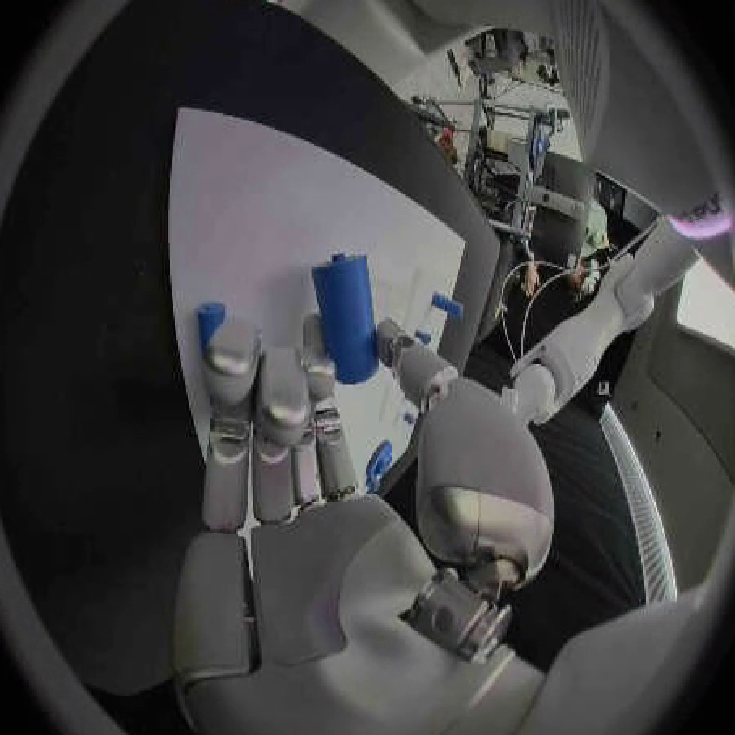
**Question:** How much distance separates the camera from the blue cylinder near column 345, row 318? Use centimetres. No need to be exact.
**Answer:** 12cm

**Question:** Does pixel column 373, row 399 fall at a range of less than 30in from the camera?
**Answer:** yes

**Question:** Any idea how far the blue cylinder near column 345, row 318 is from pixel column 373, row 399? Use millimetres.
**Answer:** 162mm

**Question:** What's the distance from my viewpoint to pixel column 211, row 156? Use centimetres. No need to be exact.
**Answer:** 7cm

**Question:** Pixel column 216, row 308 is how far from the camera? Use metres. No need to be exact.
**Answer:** 0.09m

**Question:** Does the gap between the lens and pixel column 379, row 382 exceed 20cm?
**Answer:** yes

